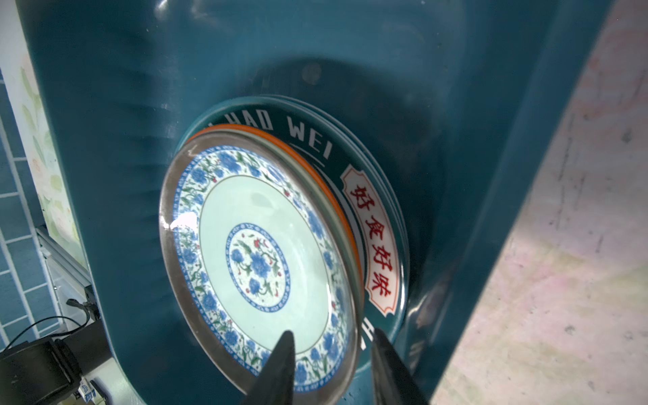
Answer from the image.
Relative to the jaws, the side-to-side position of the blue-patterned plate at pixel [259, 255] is 4.0 cm left.
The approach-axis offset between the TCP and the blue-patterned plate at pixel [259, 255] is 4.7 cm.
